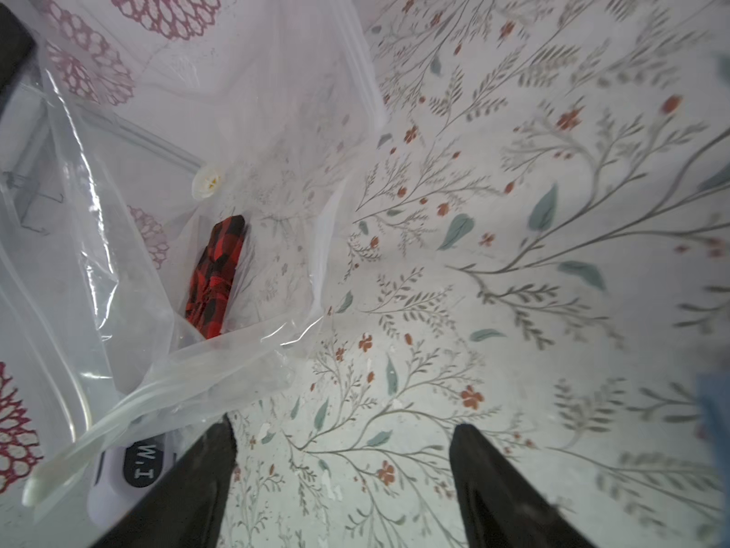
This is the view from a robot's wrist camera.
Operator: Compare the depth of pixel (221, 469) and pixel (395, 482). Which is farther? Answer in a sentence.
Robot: Pixel (395, 482) is further.
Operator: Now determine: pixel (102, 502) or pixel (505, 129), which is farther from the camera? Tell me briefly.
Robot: Pixel (102, 502), I'd say.
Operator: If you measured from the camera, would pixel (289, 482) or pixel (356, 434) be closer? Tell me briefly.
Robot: pixel (356, 434)
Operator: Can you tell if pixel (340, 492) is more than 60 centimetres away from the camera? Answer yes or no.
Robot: no
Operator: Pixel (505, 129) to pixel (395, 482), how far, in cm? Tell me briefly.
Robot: Just about 26.3 centimetres.
